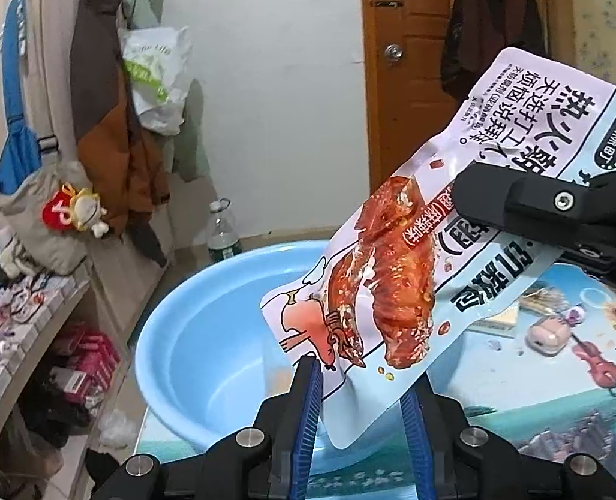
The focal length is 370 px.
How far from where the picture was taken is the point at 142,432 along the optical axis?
0.296 metres

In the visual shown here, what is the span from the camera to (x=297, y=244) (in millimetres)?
392

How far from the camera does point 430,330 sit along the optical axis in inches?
3.98

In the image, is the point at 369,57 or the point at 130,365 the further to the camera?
the point at 369,57

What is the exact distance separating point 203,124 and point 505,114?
1.629 metres

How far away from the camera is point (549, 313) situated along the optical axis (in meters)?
0.364

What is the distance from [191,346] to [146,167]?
3.026 feet

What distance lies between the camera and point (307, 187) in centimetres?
170.2

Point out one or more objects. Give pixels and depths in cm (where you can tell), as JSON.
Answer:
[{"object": "water bottle", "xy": [224, 225]}, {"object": "pale blue snack packet", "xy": [418, 256], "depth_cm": 10.9}, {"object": "light blue basin", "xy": [191, 345], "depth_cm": 31.9}]

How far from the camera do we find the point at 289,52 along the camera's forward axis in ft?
4.662

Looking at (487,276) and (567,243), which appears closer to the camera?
(567,243)

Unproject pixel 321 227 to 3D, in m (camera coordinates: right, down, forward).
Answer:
(0.066, -0.109, 1.796)

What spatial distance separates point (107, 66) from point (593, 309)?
1.202 m

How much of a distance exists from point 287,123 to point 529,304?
1390 millimetres

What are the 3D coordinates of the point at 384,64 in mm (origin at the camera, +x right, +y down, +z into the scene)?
(306, -811, 1437)

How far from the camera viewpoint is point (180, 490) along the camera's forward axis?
0.211 feet

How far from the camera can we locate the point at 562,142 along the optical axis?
90 millimetres

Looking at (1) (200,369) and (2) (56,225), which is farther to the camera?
(2) (56,225)
